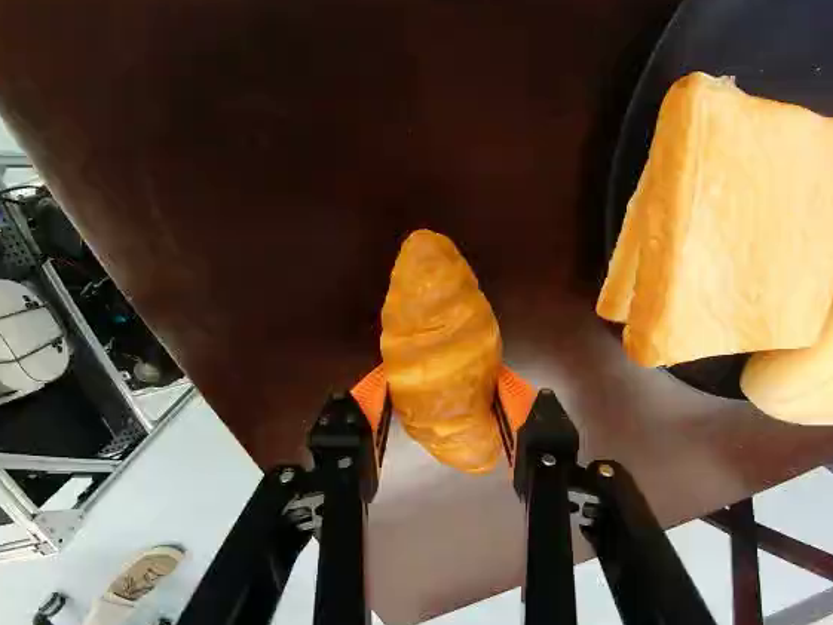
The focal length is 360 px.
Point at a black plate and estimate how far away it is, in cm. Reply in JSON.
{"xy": [808, 30], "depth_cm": 15.7}
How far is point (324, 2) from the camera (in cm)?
13.9
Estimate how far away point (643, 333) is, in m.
0.155
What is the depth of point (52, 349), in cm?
55.0
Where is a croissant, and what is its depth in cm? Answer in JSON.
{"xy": [441, 349], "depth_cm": 16.2}
